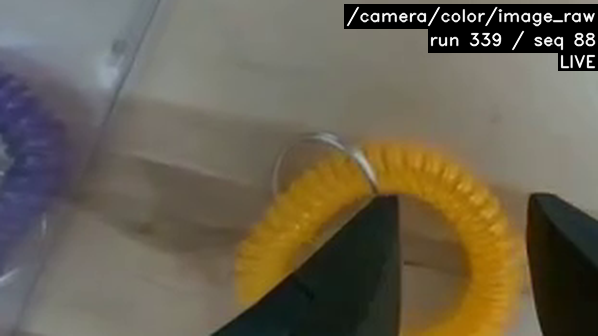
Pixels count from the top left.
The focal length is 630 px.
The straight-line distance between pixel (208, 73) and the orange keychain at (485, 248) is 69 millimetres.
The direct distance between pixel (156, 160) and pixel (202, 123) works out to 13 millimetres.
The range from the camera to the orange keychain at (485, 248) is 121 millimetres.
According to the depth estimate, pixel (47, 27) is 145 millimetres from the camera.
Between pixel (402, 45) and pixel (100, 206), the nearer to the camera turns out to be pixel (402, 45).
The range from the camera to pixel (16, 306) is 156 millimetres.
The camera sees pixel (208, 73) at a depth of 138 millimetres.
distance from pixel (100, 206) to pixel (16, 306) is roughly 31 millimetres
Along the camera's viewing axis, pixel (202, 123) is 140 millimetres out.
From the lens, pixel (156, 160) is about 144 millimetres away.
